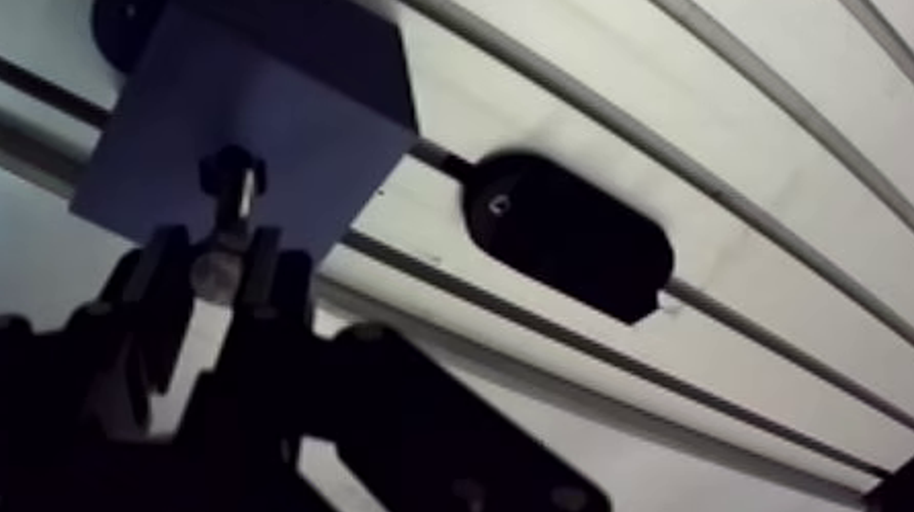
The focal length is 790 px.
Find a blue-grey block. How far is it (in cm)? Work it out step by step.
Location: (271, 70)
Endpoints: (135, 66), (377, 187)
Apparent size = sqrt((377 - 135)**2 + (187 - 66)**2) = 271 px
Real size ~ 7.3 cm
Distance from the camera = focal length * real size / apparent size = 790 * 7.3 / 271 = 21.3 cm
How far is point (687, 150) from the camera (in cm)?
29.8
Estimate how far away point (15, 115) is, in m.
0.282
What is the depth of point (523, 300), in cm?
34.0
